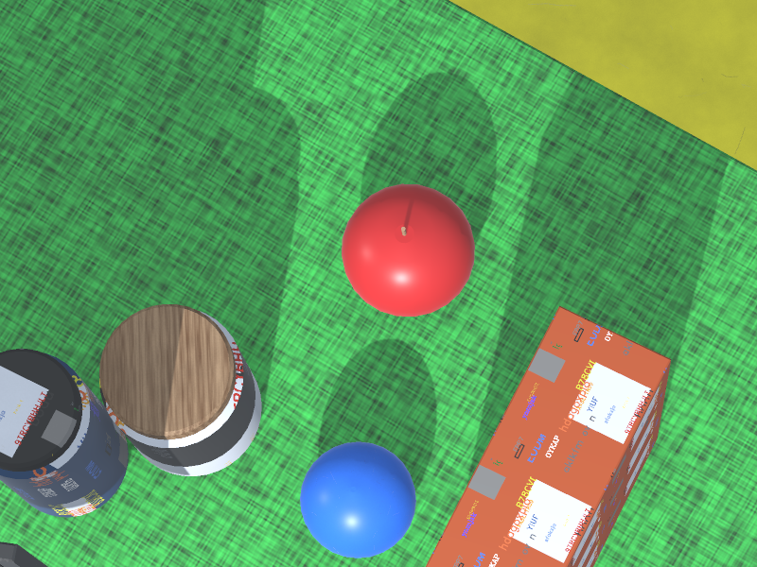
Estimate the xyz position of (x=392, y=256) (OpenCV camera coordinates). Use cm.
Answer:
(0.8, -1.5, 145.2)

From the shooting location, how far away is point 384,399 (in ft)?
4.93

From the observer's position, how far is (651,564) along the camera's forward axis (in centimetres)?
146.7

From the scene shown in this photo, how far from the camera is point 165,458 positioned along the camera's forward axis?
4.741ft

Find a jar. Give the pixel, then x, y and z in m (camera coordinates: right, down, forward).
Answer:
(180, 389), at (-0.110, 0.059, 1.397)

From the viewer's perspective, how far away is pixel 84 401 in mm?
1378

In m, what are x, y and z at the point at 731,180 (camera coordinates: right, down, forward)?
(0.213, -0.062, 1.522)

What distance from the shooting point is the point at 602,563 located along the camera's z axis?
4.819 ft

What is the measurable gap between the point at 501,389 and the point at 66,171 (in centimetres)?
30.1

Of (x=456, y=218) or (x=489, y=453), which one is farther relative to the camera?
(x=456, y=218)

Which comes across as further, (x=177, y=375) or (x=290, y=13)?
(x=290, y=13)

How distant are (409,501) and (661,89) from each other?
960 mm

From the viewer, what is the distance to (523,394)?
128.5 centimetres

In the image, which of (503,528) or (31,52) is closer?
(503,528)

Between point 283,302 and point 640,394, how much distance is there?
31.1 centimetres

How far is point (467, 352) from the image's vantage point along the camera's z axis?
1.51m

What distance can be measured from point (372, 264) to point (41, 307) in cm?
21.7

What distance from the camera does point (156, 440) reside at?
4.619 feet
